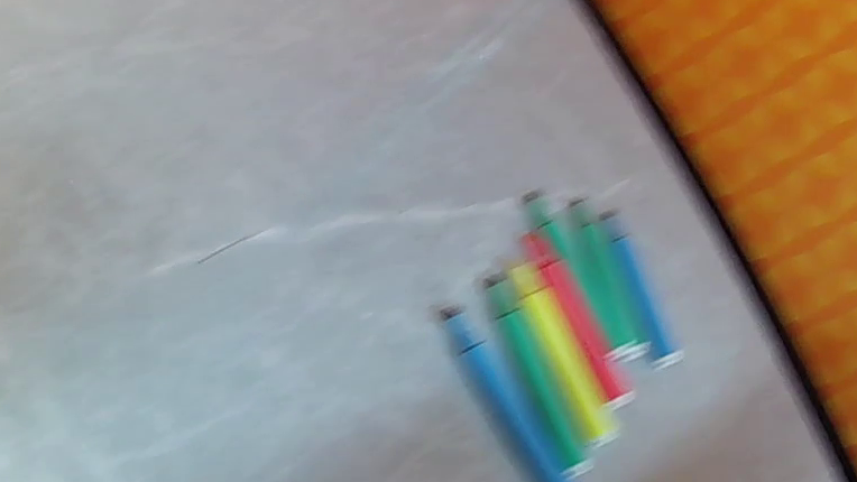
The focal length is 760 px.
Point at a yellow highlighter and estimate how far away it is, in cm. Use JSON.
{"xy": [550, 326], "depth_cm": 44.2}
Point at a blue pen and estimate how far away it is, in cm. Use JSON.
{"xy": [509, 410], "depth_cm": 39.1}
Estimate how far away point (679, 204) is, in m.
0.669
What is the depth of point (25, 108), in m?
0.280
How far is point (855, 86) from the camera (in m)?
0.661
